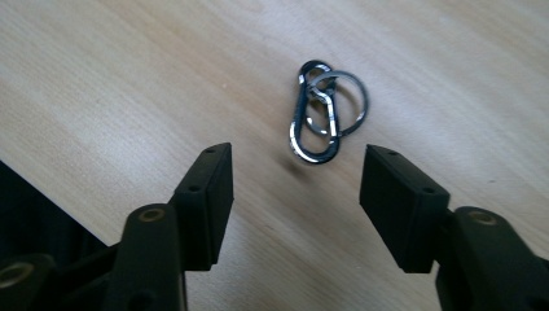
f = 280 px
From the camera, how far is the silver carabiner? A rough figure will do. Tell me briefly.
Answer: The estimated depth of the silver carabiner from the camera is 13 centimetres.
